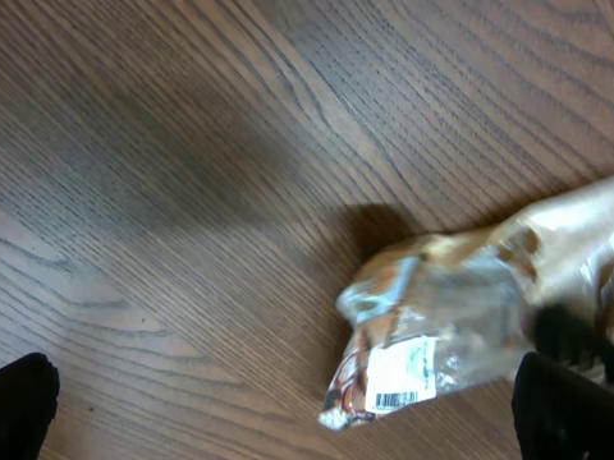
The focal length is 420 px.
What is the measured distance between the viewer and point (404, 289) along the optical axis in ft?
0.756

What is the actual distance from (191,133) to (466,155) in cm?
14.8

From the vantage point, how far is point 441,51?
0.212 metres

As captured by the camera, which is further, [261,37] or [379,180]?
[379,180]

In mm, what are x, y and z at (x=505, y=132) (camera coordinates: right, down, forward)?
(108, -53, 234)

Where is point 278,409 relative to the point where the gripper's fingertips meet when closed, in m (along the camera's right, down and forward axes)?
(-0.012, 0.088, 0.185)

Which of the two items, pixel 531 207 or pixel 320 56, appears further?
pixel 531 207

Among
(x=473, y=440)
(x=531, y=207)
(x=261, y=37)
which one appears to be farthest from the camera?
(x=473, y=440)

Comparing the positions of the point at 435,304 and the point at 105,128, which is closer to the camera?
the point at 105,128

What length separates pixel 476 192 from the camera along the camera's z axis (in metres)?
0.244

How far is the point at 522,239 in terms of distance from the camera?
252 millimetres

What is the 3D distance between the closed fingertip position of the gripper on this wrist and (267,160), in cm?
14.1

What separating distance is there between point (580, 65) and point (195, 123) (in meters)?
0.203

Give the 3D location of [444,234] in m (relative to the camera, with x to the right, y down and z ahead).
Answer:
(0.080, 0.003, 0.251)

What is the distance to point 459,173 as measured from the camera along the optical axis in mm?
238

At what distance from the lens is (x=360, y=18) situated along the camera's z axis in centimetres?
19.9

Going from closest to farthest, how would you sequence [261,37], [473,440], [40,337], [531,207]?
[261,37], [40,337], [531,207], [473,440]

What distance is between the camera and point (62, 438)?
26.0 centimetres

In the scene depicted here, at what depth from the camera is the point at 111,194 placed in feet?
0.684

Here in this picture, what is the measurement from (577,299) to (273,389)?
202 millimetres

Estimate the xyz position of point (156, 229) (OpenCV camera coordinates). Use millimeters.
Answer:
(-81, 0, 219)

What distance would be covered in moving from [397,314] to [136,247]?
147 mm

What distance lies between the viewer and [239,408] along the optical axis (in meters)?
0.274

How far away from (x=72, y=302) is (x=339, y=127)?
178 mm

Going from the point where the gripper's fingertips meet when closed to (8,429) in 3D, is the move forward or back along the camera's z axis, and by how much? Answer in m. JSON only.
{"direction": "back", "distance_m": 0.019}

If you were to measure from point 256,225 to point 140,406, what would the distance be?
146 mm

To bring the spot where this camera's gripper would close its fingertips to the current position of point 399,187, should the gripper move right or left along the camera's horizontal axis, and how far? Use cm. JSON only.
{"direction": "right", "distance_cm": 5.9}
